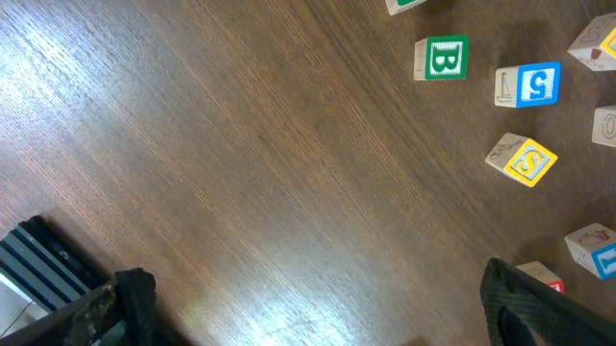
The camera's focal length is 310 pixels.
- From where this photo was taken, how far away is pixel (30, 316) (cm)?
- 33.0 centimetres.
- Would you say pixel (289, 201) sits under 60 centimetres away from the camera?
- Yep.
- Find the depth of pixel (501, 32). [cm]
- 24.8 centimetres.
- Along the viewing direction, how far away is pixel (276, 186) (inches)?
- 11.5 inches.
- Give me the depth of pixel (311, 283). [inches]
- 12.5 inches.
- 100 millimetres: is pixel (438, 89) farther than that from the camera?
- Yep.
